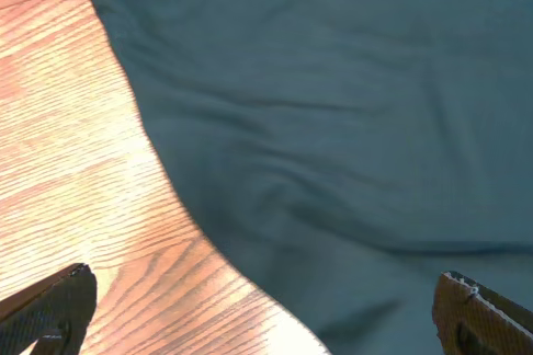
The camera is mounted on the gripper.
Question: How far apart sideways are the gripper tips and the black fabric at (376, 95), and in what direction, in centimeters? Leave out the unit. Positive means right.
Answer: 9.9

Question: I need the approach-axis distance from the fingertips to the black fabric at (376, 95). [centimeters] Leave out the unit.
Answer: 24.2

